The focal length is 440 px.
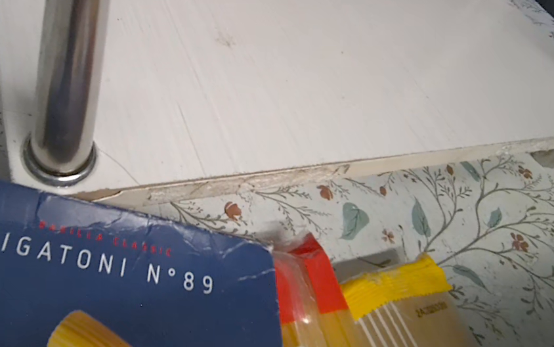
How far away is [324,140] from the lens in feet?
0.832

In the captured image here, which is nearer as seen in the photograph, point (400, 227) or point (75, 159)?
point (75, 159)

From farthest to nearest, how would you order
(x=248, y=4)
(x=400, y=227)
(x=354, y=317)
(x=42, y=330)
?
(x=400, y=227) → (x=248, y=4) → (x=354, y=317) → (x=42, y=330)

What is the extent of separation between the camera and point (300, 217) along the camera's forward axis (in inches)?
12.06

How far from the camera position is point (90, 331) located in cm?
14.1

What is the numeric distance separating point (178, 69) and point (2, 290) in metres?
0.138

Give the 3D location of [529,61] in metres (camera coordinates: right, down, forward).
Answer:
(0.208, -0.092, 0.438)

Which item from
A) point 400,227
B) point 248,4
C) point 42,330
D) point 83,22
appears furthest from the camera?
point 400,227

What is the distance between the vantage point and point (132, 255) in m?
0.161

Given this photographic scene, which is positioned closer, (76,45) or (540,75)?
(76,45)

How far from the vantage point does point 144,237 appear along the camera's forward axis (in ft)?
0.543

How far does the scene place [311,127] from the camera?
25.5 cm

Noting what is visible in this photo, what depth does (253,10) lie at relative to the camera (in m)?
0.296

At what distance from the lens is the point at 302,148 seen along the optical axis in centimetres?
24.2

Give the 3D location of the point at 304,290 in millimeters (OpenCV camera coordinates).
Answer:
(10, 50, 217)

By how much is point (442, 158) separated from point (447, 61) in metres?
0.098

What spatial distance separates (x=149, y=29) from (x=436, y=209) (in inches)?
9.92

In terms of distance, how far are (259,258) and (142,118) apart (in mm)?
81

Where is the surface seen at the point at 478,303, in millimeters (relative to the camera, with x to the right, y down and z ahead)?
(126, 79, 336)

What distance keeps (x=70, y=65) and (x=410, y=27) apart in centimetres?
31.6

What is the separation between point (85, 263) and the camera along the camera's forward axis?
0.151 m

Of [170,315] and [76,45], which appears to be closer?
[76,45]

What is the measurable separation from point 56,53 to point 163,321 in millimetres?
93
